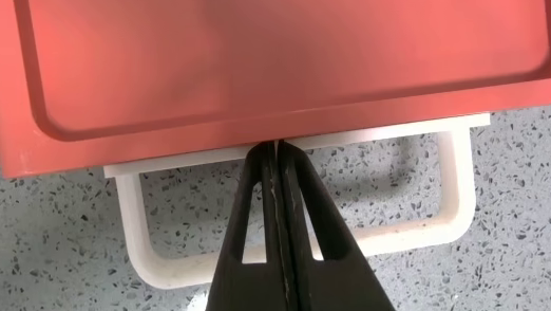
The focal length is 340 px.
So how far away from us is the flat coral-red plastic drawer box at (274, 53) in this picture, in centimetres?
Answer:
10.9 centimetres.
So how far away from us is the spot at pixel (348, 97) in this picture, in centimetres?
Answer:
11.2 centimetres.
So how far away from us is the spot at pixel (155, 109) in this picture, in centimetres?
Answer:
10.3 centimetres.
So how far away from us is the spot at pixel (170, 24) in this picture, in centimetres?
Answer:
10.5 centimetres.
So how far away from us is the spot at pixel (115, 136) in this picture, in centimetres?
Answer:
9.6 centimetres.
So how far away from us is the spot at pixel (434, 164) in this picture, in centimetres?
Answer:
19.9 centimetres.
